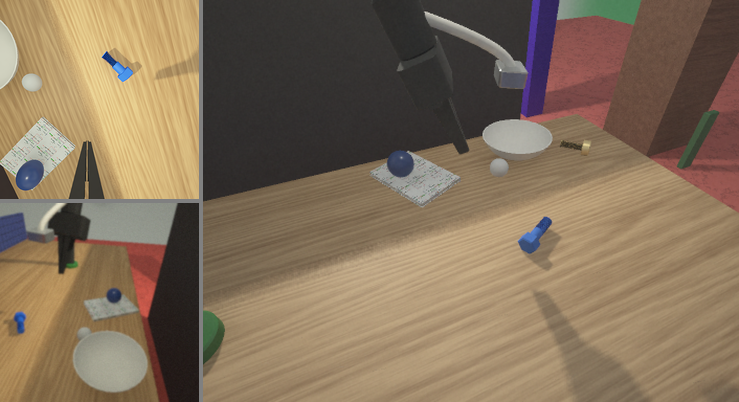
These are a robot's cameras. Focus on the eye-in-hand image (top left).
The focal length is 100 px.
(1) Along the camera's optical axis, how much farther is the bolt at [118, 67] than the ball at [32, 82], in cm?
Solution: 4.1
(2) What's the depth to the book at [39, 148], in cm?
Solution: 24.2
(3) If you measured from the camera, would pixel [10, 27] or pixel [194, 107] be closer?
Solution: pixel [10, 27]
(4) I want to know how far pixel [182, 144] is from the camera. (Unit: cm)
Solution: 31.2
